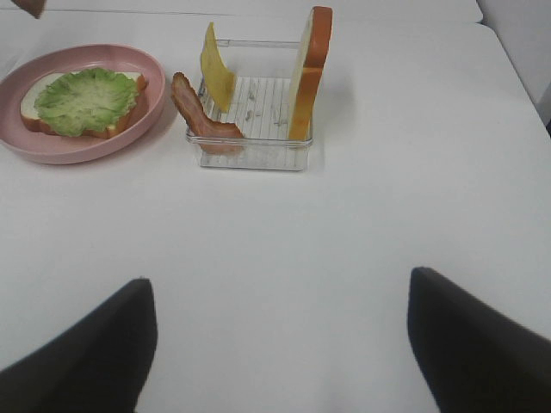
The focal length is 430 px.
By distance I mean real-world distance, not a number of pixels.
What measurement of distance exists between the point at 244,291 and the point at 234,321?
2.8cm

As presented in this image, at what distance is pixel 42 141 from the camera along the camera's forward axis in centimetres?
49.9

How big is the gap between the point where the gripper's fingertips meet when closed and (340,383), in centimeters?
24.6

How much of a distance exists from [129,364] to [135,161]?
41.3 cm

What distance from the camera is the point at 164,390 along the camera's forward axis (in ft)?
1.083

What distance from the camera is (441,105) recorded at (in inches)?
21.43

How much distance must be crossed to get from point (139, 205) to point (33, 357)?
0.379m

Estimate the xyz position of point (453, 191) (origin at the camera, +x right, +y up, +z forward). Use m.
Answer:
(0.187, -0.001, 0.454)

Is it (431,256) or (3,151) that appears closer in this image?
(431,256)

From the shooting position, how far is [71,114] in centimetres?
49.8

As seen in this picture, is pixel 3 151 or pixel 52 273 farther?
pixel 3 151

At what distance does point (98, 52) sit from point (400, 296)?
19.35 inches

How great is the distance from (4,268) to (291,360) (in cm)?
27.4

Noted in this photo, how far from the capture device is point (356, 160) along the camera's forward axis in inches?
19.08

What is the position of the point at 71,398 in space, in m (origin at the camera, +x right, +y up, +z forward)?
(-0.034, -0.035, 0.073)

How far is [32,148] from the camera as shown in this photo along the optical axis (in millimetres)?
491

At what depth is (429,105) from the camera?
0.545 metres

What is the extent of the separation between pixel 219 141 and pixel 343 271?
181mm

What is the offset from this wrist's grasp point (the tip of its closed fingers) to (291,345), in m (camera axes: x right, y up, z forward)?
(0.013, -0.094, 0.230)

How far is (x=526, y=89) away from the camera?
1.850 ft

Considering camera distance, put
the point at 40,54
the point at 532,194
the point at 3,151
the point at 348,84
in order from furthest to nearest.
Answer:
the point at 40,54, the point at 348,84, the point at 3,151, the point at 532,194

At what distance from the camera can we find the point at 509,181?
1.516 ft

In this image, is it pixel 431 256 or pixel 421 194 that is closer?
pixel 431 256

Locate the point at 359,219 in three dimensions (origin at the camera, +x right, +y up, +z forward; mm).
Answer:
(84, -29, 430)

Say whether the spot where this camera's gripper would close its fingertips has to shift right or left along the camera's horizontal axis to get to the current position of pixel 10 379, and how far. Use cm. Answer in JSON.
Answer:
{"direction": "left", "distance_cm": 4.4}

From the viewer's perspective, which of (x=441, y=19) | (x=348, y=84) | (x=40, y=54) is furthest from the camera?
(x=441, y=19)

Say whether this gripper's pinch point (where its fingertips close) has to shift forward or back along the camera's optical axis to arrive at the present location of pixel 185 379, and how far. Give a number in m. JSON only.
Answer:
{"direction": "forward", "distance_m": 0.214}
